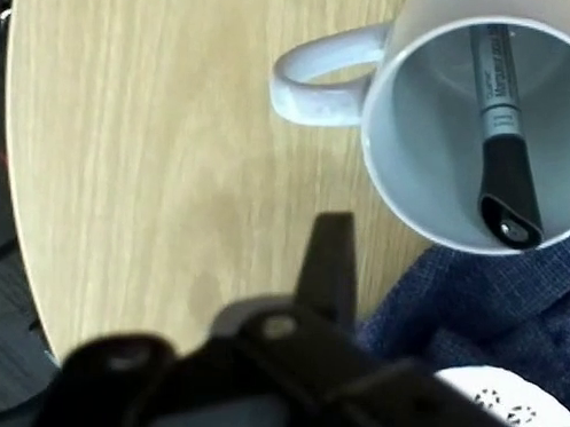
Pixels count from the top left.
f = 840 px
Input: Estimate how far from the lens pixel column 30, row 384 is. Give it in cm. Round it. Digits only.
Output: 158
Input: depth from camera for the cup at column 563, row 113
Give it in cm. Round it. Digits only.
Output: 32
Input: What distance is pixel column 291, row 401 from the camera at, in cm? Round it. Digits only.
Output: 11
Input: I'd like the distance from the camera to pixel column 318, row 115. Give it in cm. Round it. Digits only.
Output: 30
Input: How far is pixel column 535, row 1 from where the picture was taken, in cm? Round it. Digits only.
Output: 27
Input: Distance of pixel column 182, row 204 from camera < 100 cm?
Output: Yes
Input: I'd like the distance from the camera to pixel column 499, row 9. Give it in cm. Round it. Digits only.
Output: 26
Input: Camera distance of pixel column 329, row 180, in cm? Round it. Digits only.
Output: 44
